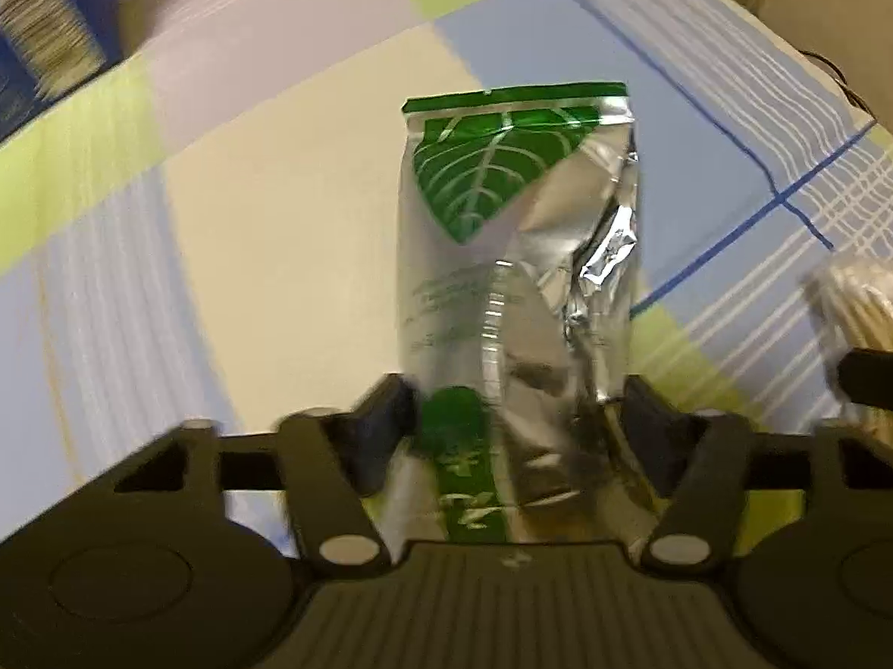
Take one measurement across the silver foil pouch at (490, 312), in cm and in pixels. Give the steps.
Actual size ≈ 6.0 cm
Opposite edges: (399, 307), (627, 321)
Size in pixels = √((627 - 399)² + (321 - 307)²) = 228 px
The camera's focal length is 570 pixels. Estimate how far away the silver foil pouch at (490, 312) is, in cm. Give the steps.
Distance = focal length · actual size / size in pixels = 570 · 6.0 / 228 = 15.0 cm
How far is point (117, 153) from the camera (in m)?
0.22
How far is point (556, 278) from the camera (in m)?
0.14
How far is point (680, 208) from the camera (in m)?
0.21
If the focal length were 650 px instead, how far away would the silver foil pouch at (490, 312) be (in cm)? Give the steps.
Distance = focal length · actual size / size in pixels = 650 · 6.0 / 228 = 17.1 cm
